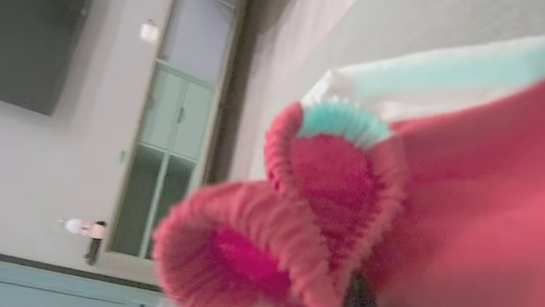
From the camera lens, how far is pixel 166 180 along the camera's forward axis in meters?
2.317

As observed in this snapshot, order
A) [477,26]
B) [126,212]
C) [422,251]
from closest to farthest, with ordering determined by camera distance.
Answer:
[422,251] < [477,26] < [126,212]

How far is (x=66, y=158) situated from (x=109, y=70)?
54.1cm

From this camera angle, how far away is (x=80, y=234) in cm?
216.8

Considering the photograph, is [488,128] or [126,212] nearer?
[488,128]

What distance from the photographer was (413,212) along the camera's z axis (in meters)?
0.129

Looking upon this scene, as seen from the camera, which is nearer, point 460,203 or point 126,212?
point 460,203

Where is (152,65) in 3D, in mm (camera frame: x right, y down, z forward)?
(-591, -423, 2395)

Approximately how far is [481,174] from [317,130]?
0.061m

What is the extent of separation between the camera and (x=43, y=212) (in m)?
2.204

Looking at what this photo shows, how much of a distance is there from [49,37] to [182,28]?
65.5cm

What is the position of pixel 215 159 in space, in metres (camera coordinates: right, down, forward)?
(-0.340, 0.045, 2.717)

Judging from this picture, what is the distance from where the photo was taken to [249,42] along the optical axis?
2883 mm

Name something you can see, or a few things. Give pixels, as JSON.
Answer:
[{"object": "waistband", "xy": [321, 253]}]

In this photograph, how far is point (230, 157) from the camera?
8.004 feet

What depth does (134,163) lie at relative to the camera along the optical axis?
2279mm

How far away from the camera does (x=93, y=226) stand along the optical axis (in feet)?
7.164

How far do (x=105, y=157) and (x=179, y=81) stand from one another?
0.544m
